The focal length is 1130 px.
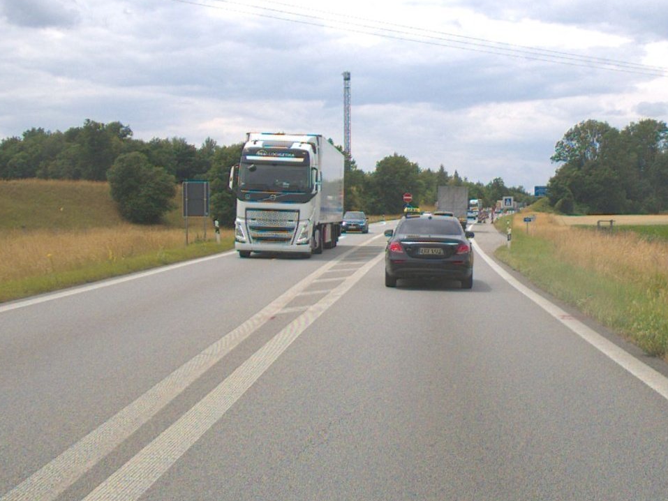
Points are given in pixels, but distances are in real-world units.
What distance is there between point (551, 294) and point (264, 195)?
17.9 m

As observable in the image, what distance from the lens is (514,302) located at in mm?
19171

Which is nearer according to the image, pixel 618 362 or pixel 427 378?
pixel 427 378

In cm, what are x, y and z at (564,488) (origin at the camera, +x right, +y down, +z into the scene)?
(128, 126, 623)

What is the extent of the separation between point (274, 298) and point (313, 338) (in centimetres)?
603

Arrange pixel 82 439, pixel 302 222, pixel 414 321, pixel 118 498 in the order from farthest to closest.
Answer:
pixel 302 222 > pixel 414 321 > pixel 82 439 > pixel 118 498

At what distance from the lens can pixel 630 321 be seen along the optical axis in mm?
14925

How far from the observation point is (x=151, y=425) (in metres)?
8.14

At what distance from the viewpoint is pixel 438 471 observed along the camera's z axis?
21.7 ft

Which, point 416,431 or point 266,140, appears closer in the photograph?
point 416,431

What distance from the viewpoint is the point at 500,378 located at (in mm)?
10178

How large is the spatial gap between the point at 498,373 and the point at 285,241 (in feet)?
89.5

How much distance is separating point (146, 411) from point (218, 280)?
15715 mm

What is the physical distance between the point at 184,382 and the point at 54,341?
3.58m

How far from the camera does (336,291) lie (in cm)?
2137

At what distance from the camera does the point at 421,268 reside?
21868 mm

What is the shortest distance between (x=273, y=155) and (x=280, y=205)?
159 centimetres

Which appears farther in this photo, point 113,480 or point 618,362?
point 618,362

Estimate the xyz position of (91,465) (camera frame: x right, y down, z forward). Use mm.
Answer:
(-1419, 1202, 6853)

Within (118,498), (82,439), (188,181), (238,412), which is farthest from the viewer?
(188,181)

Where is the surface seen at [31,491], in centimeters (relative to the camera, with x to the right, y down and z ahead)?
(-161, 122, 625)

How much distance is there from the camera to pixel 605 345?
12798mm

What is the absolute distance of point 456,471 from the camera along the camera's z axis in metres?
6.57
